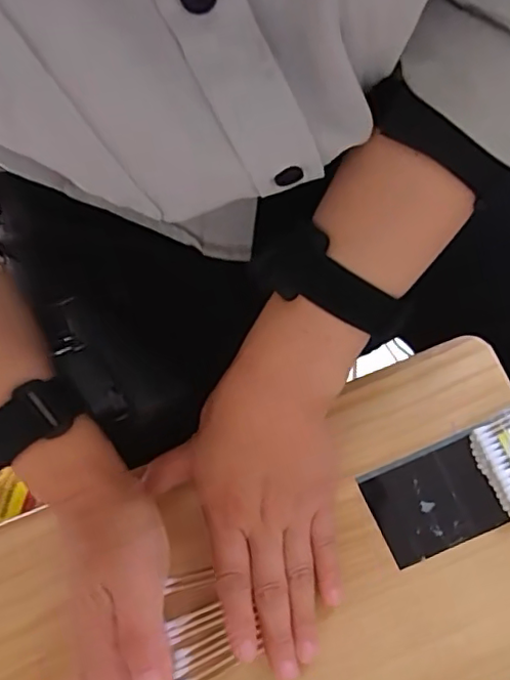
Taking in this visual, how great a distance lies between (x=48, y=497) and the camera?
307 mm

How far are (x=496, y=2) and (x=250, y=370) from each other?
183 millimetres

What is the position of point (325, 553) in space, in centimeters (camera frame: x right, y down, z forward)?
(4.1, 12.3, 30.9)

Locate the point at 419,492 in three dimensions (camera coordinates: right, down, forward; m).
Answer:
(0.100, 0.093, 0.325)

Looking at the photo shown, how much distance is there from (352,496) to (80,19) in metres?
0.250

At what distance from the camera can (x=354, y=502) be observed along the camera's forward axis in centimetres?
32.8

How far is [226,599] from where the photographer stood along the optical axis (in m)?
0.296

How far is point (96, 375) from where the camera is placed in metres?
0.305

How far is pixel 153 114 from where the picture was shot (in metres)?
0.222

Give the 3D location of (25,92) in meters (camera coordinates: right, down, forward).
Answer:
(-0.065, -0.071, 0.209)

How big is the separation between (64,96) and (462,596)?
29.5 cm

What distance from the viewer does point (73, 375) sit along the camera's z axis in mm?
305

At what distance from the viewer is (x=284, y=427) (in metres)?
0.294

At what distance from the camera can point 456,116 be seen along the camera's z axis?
24.7 cm

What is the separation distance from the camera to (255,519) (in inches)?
12.06
